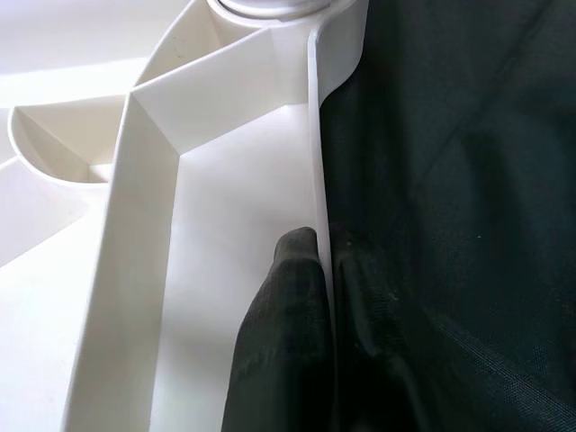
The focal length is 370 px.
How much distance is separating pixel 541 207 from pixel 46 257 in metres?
0.184

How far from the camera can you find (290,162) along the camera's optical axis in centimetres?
13.6

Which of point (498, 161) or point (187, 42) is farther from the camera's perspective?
point (187, 42)

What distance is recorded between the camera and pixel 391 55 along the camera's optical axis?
5.55 inches

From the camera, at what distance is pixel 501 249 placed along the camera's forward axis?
105 millimetres

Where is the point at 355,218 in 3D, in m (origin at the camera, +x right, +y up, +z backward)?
(0.020, -0.001, -0.117)

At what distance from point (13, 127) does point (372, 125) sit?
4.98 inches

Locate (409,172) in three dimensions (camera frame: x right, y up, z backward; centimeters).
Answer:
(3.8, 1.4, -11.9)

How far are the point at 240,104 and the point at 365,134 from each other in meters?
0.050

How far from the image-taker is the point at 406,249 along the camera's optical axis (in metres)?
0.110

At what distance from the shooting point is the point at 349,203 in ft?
0.395

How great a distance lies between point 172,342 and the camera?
0.123m

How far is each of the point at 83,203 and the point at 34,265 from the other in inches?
1.51

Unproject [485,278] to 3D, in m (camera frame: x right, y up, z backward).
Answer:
(0.055, -0.017, -0.103)

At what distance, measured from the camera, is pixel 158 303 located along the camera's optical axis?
4.96 inches

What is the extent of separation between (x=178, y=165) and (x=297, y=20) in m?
0.071

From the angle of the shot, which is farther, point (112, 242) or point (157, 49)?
point (157, 49)

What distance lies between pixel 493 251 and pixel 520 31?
3.47 inches

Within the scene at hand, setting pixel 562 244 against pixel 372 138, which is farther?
pixel 372 138

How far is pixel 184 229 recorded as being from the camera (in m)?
0.138

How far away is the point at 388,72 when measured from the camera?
13.8 centimetres
